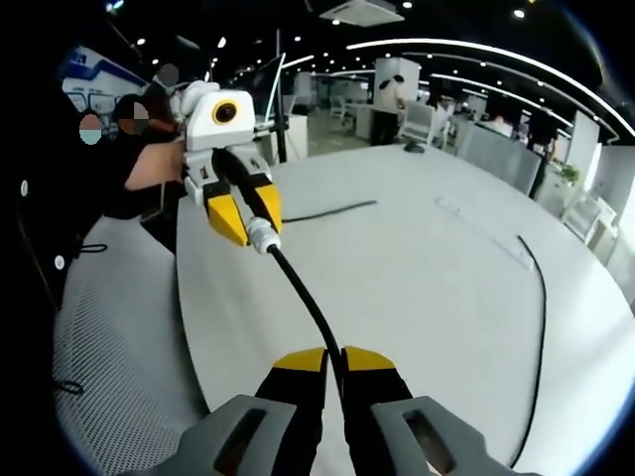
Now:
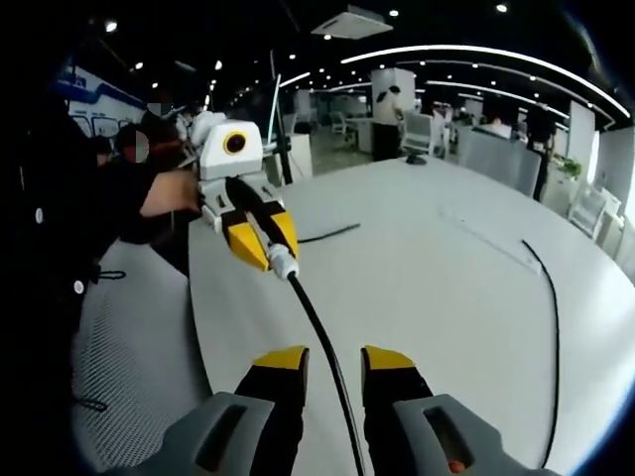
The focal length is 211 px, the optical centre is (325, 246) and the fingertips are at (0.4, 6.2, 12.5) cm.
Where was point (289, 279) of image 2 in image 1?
[271, 252]
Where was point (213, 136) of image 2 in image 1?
[203, 104]
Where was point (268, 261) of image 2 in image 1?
[247, 235]
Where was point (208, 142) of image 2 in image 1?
[197, 110]
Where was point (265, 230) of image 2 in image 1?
[249, 204]
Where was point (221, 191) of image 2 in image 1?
[206, 163]
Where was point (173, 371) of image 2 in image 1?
[157, 354]
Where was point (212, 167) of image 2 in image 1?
[199, 137]
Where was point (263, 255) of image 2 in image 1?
[242, 228]
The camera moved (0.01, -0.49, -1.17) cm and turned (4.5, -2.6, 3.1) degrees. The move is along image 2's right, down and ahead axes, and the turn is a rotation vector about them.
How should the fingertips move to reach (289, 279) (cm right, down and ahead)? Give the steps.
Same point in image 1: (271, 252)
Lens distortion: small
Without the rotation = (271, 252) rotated by (-4.5, 2.6, -3.1) degrees = (282, 271)
Shift in y = 271 − 279 = -8 px, too small to triangulate
Depth by eye ≈ 15.7 cm
Right of the camera = (x − centre x) × depth / focal length = (289 − 325) × 15.7 / 211 = -2.7 cm
Down from the camera = (y − centre y) × depth / focal length = (279 − 246) × 15.7 / 211 = 2.5 cm
From the fingertips = (right, down, depth) − fingertips = (-2.7, 2.5, 15.7) − (0.4, 6.2, 12.5) = (-3.1, -3.7, 3.2) cm
Would the fingertips close on that exact spot? no
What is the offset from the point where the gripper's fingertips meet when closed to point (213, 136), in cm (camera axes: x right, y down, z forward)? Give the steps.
Same point in image 1: (203, 104)
Lens distortion: too large to triangulate
Depth by eye ≈ 17.9 cm
Right of the camera ≈ -12.0 cm
Down from the camera ≈ -11.8 cm
From the fingertips = (right, down, depth) − fingertips = (-12.0, -11.8, 17.9) − (0.4, 6.2, 12.5) = (-12.4, -18.0, 5.4) cm
Would the fingertips close on that exact spot? no
